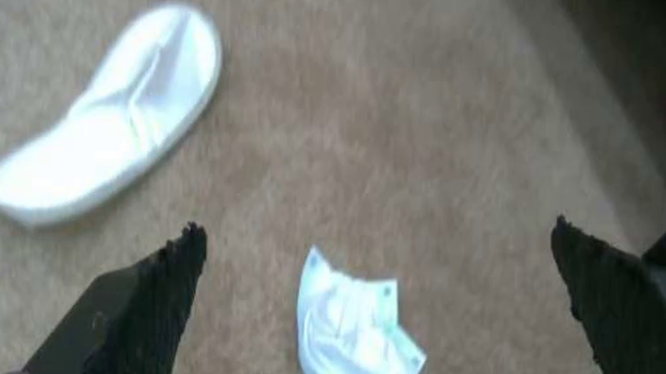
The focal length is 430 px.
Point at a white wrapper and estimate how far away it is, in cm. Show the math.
Position in the image: (356, 351)
Edge pixels: (297, 321), (420, 372)
Size in pixels = √((420 − 297)² + (372 − 321)²) = 133 px
Physical size ≈ 11.0 cm
Depth = focal length × physical size ÷ size in pixels = 430 × 11.0 ÷ 133 = 35.6 cm
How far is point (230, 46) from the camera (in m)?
0.512
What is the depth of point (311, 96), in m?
0.510
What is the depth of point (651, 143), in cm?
65.4
